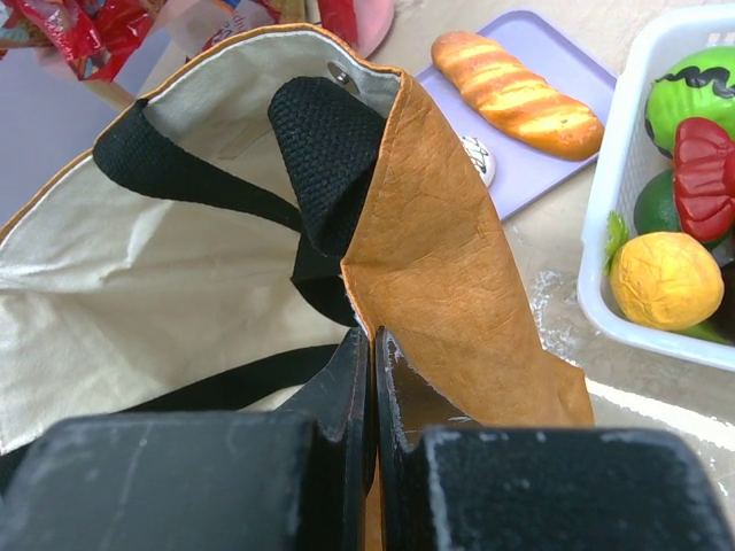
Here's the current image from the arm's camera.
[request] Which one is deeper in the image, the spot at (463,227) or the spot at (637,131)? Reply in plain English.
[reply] The spot at (637,131) sits farther back.
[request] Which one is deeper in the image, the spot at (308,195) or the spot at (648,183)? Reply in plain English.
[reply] The spot at (648,183) sits farther back.
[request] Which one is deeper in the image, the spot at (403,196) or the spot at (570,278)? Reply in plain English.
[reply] The spot at (570,278) sits farther back.
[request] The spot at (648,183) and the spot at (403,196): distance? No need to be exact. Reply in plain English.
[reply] I'd say 30 centimeters.
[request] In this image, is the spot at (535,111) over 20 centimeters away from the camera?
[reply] Yes.
